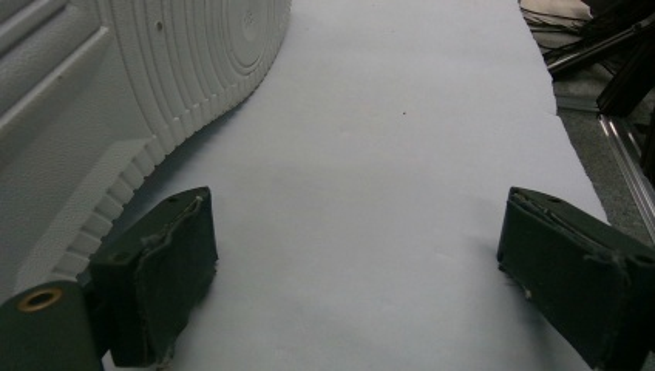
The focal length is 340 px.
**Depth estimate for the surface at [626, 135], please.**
1.066 meters

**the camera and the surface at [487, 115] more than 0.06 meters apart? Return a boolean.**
true

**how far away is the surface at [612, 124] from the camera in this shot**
1.104 meters

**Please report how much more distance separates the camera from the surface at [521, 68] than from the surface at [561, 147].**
0.035 meters

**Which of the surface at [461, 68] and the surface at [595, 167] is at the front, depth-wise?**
the surface at [461, 68]

